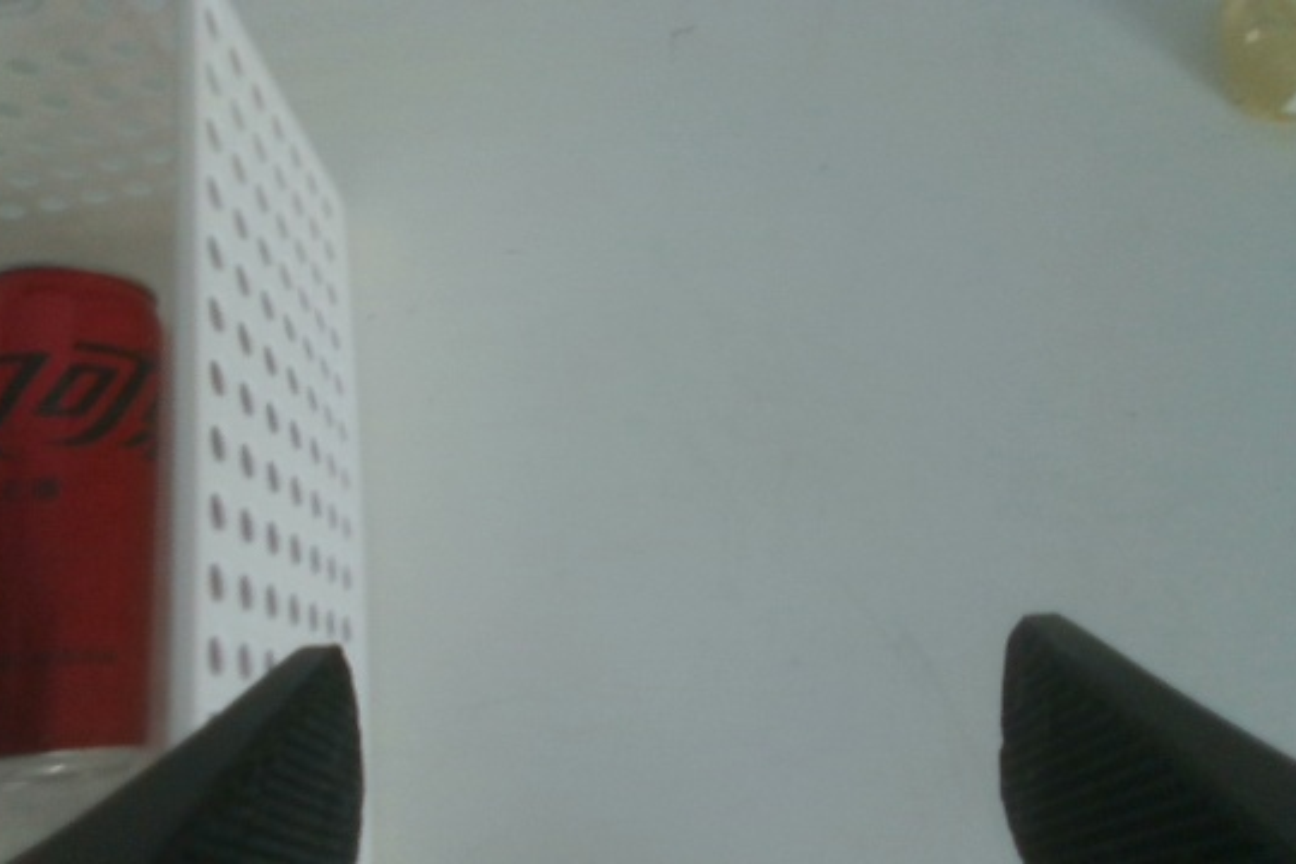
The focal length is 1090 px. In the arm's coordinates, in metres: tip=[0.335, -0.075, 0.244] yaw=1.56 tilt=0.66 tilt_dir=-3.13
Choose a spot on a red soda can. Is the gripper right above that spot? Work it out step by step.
Red soda can: pixel (54, 514)
Where the gripper would land: (696, 743)
Offset right in the picture ≈ -0.172 m
Offset up in the picture ≈ 0.064 m
Picture right, in the arm's axes = (cos(yaw), sin(yaw)) = (cos(1.56), sin(1.56)) = (0.011, 1.000)
Picture up, in the arm's axes = (-sin(yaw), cos(yaw)) = (-1.000, 0.011)
Move = offset right × picture right + offset up × picture up = -0.172 × (0.011, 1.000) + 0.064 × (-1.000, 0.011) = (-0.066, -0.171) m
Goal = tip + move = (0.335, -0.075) + (-0.066, -0.171) = (0.269, -0.246) m
Length of the move = √((-0.066)² + (-0.171)²) = 0.183 m
Lined up (within 0.02 m)? 0.183 ≥ 0.02, so no
